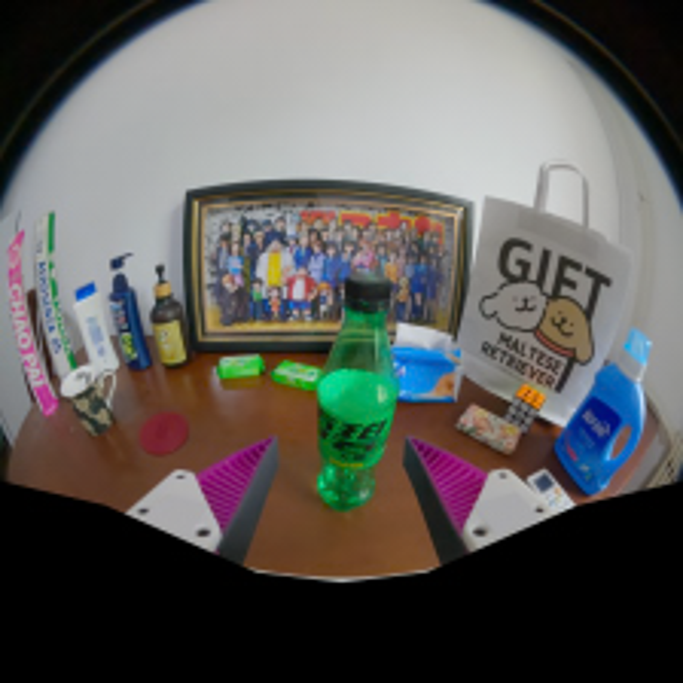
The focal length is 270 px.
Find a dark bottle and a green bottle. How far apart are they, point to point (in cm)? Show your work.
Dark bottle: at (166, 315), depth ≈ 42.2 cm
Green bottle: at (358, 385), depth ≈ 17.6 cm
Difference across the image ≈ 35.1 cm
Depth difference = 42.2 - 17.6 = 24.6 cm
Distance = √(difference across the image² + depth difference²) = √(35.1² + 24.6²) = 42.9 cm
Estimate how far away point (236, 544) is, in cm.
6.8
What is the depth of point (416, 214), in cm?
50.7
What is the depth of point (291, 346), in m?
0.54
